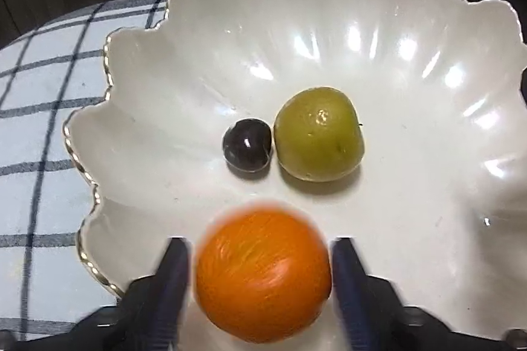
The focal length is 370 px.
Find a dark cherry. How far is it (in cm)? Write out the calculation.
Location: (246, 145)
Endpoints: (247, 118), (247, 176)
Apparent size = 176 - 118 = 58 px
Physical size ≈ 3.1 cm
Depth = focal length * physical size / apparent size = 370 * 3.1 / 58 = 19.8 cm
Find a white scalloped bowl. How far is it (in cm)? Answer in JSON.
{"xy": [422, 26], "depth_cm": 23.8}
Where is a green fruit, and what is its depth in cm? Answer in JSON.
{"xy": [319, 133], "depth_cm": 17.0}
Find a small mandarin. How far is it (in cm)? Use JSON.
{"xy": [263, 273], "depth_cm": 8.9}
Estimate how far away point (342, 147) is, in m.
0.171
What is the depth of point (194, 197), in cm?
19.4
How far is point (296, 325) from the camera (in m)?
0.089
